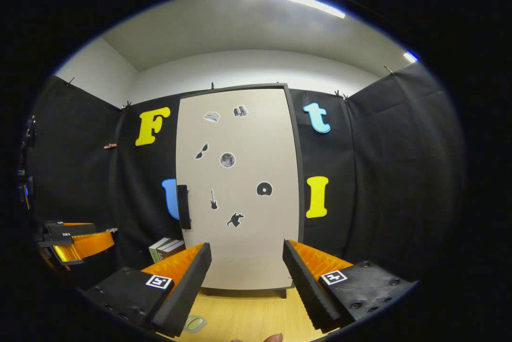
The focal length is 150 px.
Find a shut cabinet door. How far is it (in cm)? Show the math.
Pixel: (237, 190)
Edge pixels: (187, 193), (299, 185)
Apparent size = √((299 − 187)² + (193 − 185)²) = 112 px
True size ≈ 32.7 cm
Distance from the camera = focal length × true size / apparent size = 150 × 32.7 / 112 = 43.8 cm
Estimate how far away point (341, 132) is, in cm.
93.8
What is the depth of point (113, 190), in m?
0.787
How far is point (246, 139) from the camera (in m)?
0.432
